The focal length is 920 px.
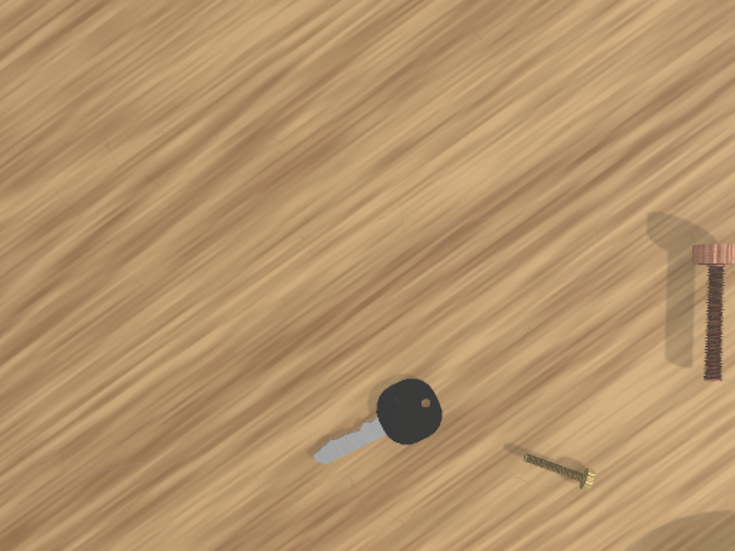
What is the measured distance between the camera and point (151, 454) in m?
0.396

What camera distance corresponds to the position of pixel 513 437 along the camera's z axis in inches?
15.39

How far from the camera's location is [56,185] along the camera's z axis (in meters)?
0.399

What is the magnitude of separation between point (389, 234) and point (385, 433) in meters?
0.085

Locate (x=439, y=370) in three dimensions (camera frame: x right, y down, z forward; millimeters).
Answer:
(31, 41, 392)

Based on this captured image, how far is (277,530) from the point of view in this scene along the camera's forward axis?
394mm

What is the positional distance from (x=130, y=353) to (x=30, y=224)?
7.0 cm

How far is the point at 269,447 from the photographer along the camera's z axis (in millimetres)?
394

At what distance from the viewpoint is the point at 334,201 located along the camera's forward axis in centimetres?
39.5

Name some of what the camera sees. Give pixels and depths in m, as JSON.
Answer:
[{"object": "bolt", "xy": [581, 477], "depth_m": 0.383}, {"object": "key", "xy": [392, 420], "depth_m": 0.390}]

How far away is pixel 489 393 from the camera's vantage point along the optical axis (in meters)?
0.392

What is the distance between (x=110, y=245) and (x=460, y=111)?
6.31 inches

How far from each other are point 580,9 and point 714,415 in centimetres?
18.2

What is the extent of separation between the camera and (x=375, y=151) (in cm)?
39.5

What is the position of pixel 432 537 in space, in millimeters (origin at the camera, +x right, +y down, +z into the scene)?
(28, 112, 392)
